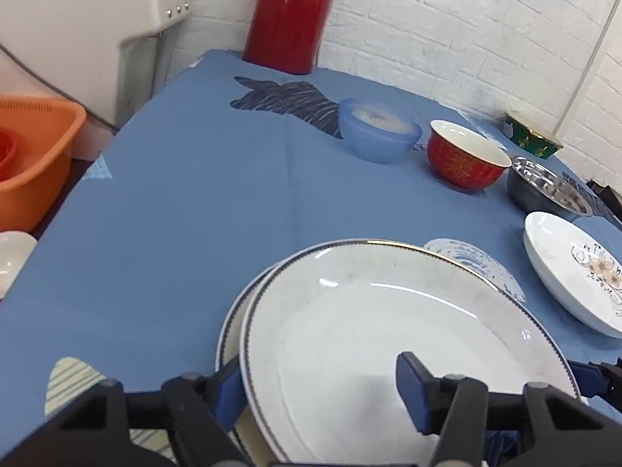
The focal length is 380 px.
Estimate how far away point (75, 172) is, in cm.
51.4
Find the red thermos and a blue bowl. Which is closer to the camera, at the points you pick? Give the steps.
Red thermos: pixel (294, 4), depth ≈ 54.1 cm
Blue bowl: pixel (378, 132), depth ≈ 38.1 cm
Depths: 38.1 < 54.1
Closer to the camera: blue bowl
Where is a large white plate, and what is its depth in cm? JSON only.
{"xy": [384, 336], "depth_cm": 19.2}
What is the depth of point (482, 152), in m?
0.455
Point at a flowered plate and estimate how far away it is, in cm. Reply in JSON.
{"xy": [588, 275], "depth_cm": 38.0}
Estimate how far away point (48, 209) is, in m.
0.420
